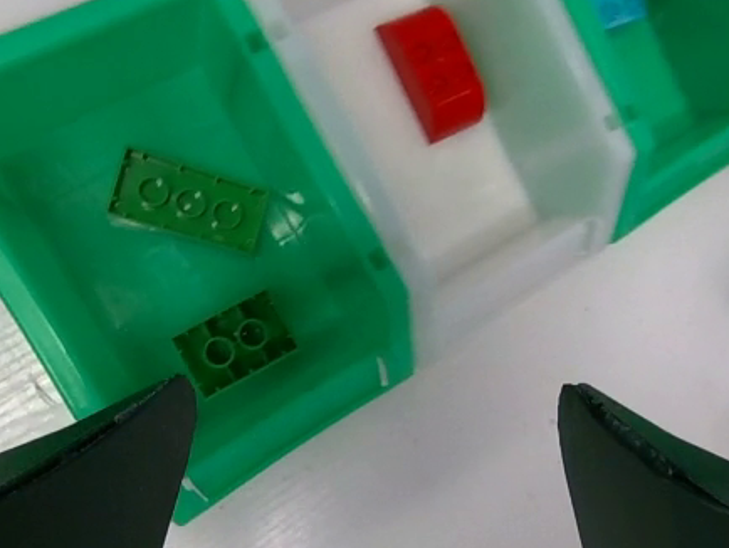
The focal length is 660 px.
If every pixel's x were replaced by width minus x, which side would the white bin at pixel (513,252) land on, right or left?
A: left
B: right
A
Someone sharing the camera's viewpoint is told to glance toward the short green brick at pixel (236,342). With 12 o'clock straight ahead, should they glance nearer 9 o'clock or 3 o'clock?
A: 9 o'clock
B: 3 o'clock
A
